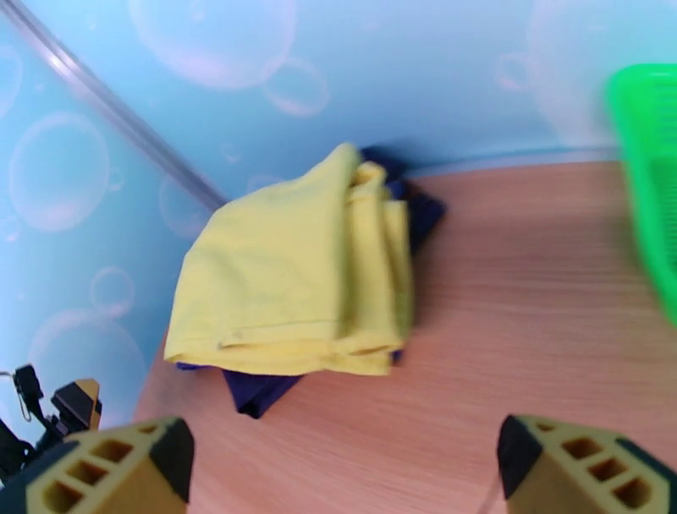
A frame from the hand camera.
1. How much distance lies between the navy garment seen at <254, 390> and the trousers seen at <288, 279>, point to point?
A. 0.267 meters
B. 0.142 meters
B.
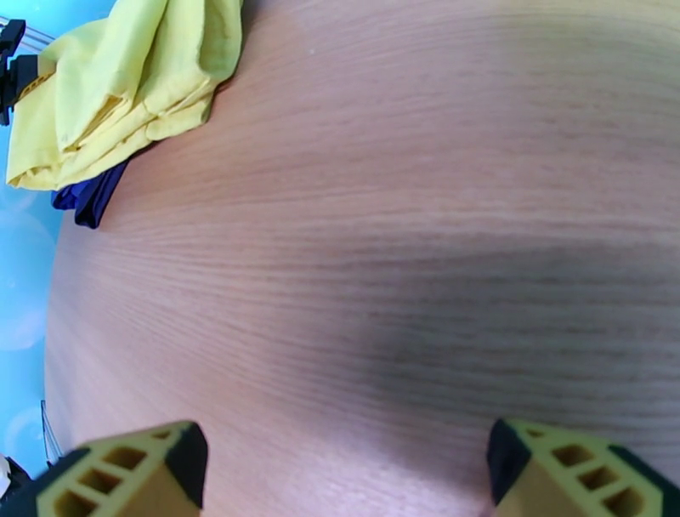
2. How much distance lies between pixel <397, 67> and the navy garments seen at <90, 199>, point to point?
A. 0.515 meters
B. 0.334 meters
B.
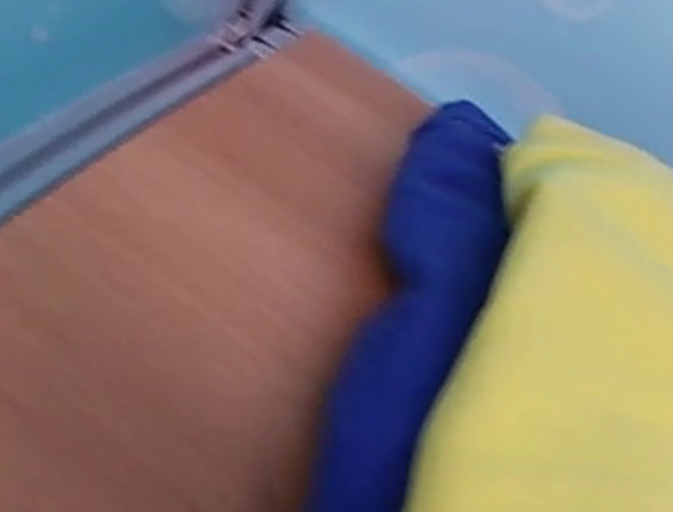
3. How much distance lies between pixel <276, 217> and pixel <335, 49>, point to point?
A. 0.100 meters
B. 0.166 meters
B.
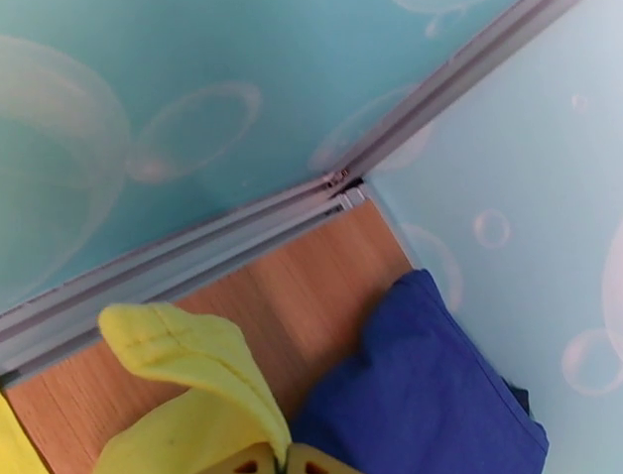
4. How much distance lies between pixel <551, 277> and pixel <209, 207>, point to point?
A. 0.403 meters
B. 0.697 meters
A.
